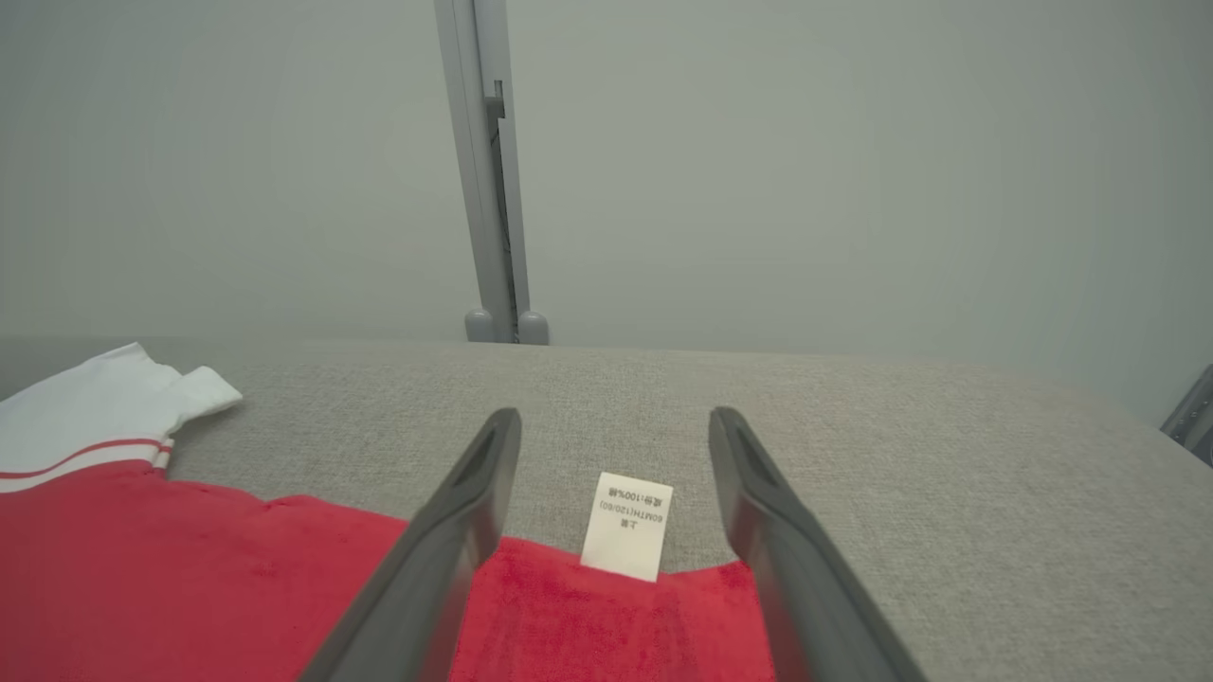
What width must the gripper clear to close on the white care label seen at x=625, y=533?
approx. 2.4 cm
